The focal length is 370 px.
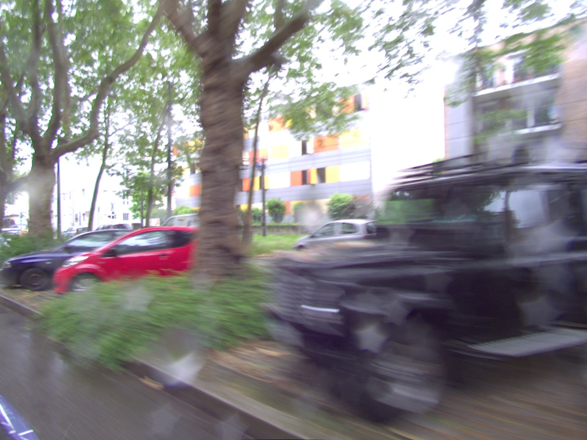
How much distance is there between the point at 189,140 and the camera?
2728 centimetres

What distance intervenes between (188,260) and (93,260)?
72.5 inches

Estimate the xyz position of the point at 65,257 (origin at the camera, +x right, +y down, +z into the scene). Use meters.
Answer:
(-4.56, 0.73, 7.20)

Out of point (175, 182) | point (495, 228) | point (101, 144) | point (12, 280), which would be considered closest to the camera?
point (495, 228)

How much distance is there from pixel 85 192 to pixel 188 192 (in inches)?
888

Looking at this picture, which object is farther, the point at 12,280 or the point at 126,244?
the point at 12,280

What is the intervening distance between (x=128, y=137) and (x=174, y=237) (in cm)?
2700

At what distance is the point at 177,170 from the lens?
79.7 feet

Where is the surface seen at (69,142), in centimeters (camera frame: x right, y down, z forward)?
(-770, -259, 1240)

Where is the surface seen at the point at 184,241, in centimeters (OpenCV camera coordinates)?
(-238, 45, 791)

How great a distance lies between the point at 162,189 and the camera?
23.3 m

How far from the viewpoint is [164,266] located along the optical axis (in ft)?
25.1

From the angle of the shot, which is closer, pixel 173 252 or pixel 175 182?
pixel 173 252

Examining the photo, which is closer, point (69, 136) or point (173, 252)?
point (173, 252)

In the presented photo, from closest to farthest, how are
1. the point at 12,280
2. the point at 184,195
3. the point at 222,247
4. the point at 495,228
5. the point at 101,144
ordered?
the point at 495,228
the point at 222,247
the point at 12,280
the point at 101,144
the point at 184,195

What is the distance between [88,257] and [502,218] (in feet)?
23.5

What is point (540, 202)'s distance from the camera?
3.32m

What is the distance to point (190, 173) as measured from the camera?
1818 inches

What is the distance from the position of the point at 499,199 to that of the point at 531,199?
35.6 inches

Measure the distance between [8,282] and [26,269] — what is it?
0.50 metres

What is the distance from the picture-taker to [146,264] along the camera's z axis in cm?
751

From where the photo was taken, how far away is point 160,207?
4410 cm

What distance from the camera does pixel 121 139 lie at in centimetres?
3091
